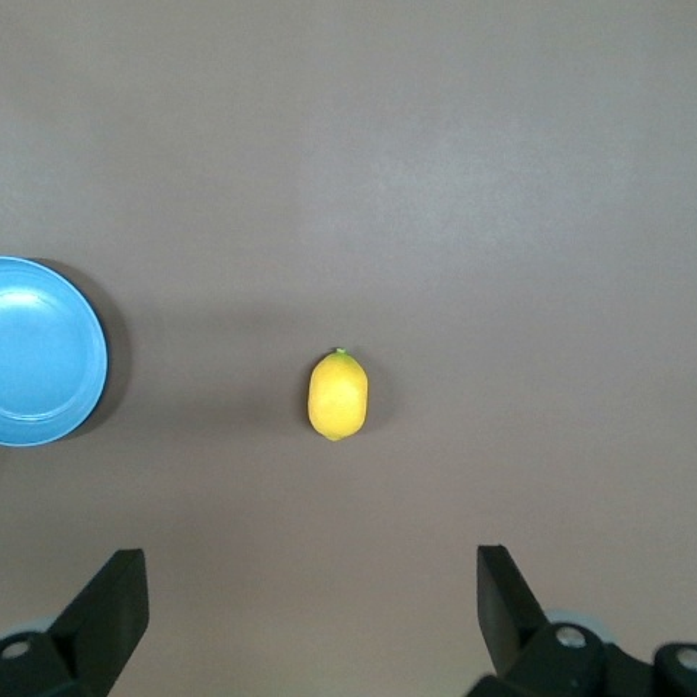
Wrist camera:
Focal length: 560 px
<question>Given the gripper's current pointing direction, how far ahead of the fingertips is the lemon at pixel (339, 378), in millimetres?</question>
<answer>386 mm</answer>
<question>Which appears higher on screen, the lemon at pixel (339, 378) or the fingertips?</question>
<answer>the lemon at pixel (339, 378)</answer>
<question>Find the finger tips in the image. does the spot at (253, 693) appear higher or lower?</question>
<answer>lower</answer>
